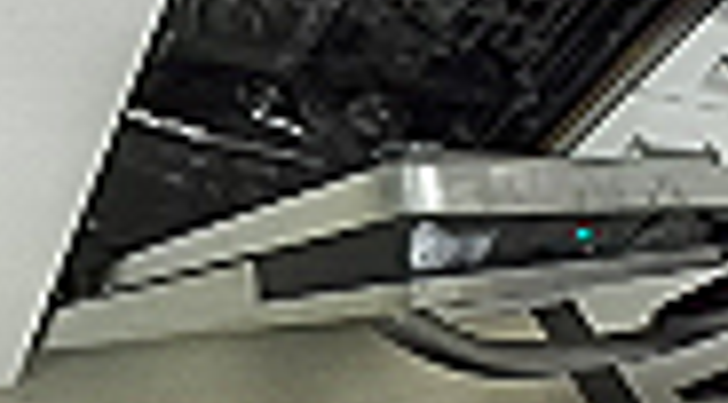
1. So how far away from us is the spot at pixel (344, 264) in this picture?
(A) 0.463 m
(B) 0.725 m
A
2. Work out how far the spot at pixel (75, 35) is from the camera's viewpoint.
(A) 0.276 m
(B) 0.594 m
B
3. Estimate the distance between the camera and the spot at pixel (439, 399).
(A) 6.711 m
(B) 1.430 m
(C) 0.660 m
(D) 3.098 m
B
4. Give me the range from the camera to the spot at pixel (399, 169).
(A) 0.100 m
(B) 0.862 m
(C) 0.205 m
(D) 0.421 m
D
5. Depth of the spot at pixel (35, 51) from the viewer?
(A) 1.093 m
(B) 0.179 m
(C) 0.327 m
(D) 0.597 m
D
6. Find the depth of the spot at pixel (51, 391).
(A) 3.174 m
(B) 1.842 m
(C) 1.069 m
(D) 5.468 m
C
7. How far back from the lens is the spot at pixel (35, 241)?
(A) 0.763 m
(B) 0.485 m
A
